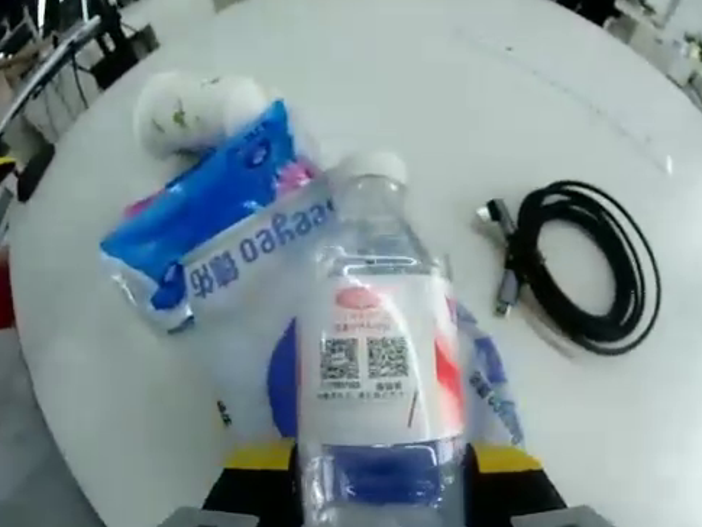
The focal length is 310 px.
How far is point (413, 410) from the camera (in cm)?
8.7
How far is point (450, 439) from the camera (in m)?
0.087
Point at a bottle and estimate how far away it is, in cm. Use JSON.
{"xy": [381, 395], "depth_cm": 8.7}
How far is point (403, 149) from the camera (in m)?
0.183
